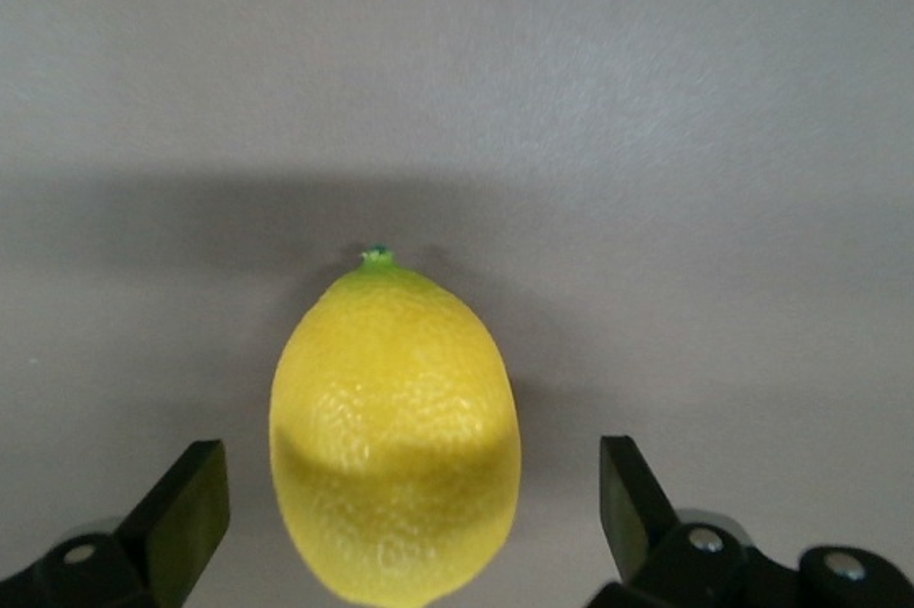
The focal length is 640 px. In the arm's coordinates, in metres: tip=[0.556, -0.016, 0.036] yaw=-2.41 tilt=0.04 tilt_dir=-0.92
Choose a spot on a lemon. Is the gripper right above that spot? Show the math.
Lemon: at (396, 436)
Spot straight below the gripper: (415, 448)
Offset right in the picture ~ -0.003 m
Offset up in the picture ~ 0.010 m
Picture right, in the arm's axes = (cos(yaw), sin(yaw)) = (cos(-2.41), sin(-2.41)) = (-0.744, -0.668)
Picture up, in the arm's axes = (-sin(yaw), cos(yaw)) = (0.668, -0.744)
Move = offset right * picture right + offset up * picture up = -0.003 * (-0.744, -0.668) + 0.010 * (0.668, -0.744) = (0.009, -0.005) m
New position = tip + move = (0.556, -0.016) + (0.009, -0.005) = (0.565, -0.021) m
Length of the move = sqrt(0.009**2 + (-0.005)**2) = 0.010 m
Lined up (within 0.02 m)? 0.010 < 0.02, so yes
